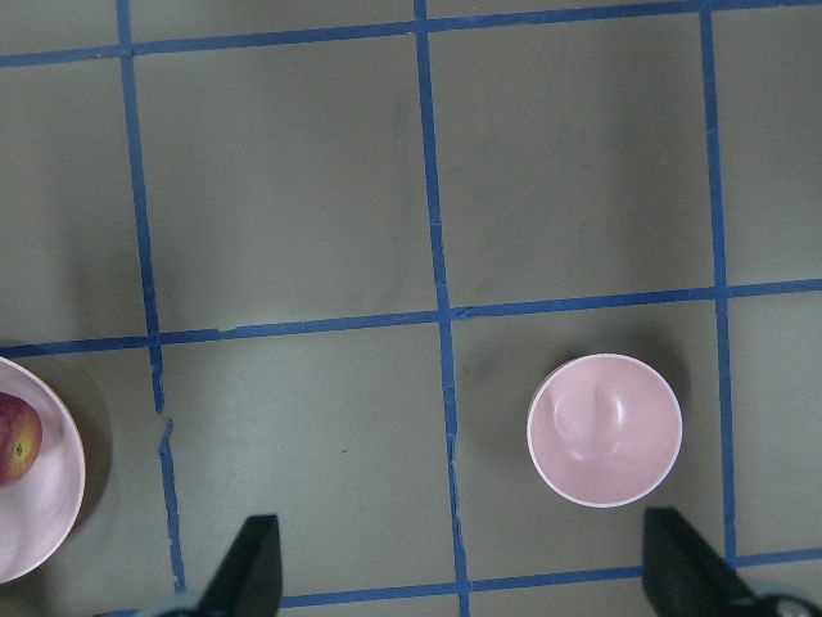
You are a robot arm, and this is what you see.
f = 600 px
Where, left or right, would the apple be in a top-bottom flipped copy of the picture?
a: right b: left
Answer: b
Going by the picture, should the small pink bowl near (604,417) be shifted left or right to make it more off-centre?
a: left b: right
Answer: b
